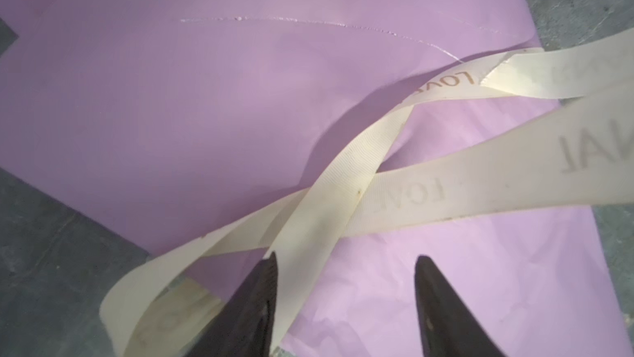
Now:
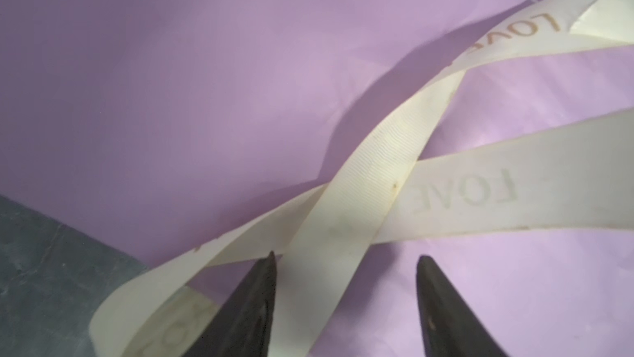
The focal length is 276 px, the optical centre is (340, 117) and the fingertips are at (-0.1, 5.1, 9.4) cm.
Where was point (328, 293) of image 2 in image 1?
[304, 278]
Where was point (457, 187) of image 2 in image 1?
[405, 192]
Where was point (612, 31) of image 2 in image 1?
[507, 86]
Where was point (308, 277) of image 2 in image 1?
[289, 268]
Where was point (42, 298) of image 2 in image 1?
[32, 300]
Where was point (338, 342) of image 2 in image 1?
[311, 323]
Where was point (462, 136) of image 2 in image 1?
[411, 157]
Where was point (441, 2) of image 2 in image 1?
[395, 58]
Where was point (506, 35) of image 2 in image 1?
[438, 84]
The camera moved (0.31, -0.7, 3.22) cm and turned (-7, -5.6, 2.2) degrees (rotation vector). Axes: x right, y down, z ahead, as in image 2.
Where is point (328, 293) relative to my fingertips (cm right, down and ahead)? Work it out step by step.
In image 1: (304, 278)
Lens distortion: small
Corrected for the turn = (304, 278) rotated by (7, 5.6, -2.2) degrees = (338, 235)
Parallax in y = 235 - 293 = -58 px
Pixels from centre = 235 - 117 = 118 px
Depth = (focal length × move down - pixels from centre × move ahead) / parallax = (276 × (-0.7) - 118 × 3.22) / (-58) = (-193.2 - 379.96) / (-58) = -573.16 / (-58) = 9.9 cm
Right of the camera ≈ -0.4 cm
Down from the camera ≈ 5.9 cm
Offset = (right, down, depth) - fingertips = (-0.4, 5.9, 9.9) - (-0.1, 5.1, 9.4) = (-0.3, 0.8, 0.5) cm
Between the fingers? yes
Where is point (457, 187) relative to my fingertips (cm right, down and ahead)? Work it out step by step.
In image 1: (405, 192)
Lens distortion: small
Corrected for the turn = (405, 192) rotated by (7, 5.6, -2.2) degrees = (434, 155)
Parallax in y = 155 - 187 = -32 px
Pixels from centre = 155 - 117 = 38 px
Depth = (focal length × move down - pixels from centre × move ahead) / parallax = (276 × (-0.7) - 38 × 3.22) / (-32) = (-193.2 - 122.36) / (-32) = -315.56 / (-32) = 9.9 cm
Right of the camera ≈ 4.2 cm
Down from the camera ≈ 2.3 cm
Offset = (right, down, depth) - fingertips = (4.2, 2.3, 9.9) - (-0.1, 5.1, 9.4) = (4.3, -2.8, 0.5) cm
Between the fingers? no
